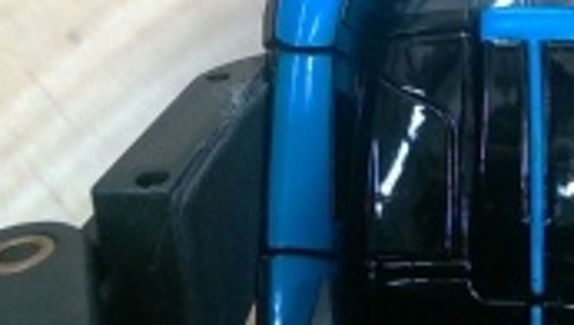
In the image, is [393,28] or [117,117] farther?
[117,117]

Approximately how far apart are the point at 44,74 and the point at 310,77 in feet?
0.483

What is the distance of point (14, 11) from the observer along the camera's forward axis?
0.222 m

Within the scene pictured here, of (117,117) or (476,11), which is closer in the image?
(476,11)

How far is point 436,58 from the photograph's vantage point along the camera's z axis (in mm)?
81

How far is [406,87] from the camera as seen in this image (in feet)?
0.272

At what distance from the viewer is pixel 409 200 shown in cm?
8.2

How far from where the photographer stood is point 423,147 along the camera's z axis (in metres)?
0.082

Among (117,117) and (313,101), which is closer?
(313,101)

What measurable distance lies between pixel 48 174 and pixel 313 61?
0.464 ft

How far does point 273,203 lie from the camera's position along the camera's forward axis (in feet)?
0.288

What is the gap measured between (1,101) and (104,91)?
0.095 feet

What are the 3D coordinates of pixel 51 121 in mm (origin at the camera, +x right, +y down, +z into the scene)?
(-62, -12, 214)

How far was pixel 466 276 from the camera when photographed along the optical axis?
0.260 ft

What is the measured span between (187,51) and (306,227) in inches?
5.15

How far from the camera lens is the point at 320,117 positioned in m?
0.087

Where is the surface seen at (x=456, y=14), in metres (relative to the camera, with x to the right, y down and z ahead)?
(0.019, -0.017, 0.081)

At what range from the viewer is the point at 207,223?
7.5 cm

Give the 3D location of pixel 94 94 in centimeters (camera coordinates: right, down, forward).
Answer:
(-5.1, -1.9, 21.2)

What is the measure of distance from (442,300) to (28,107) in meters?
0.164
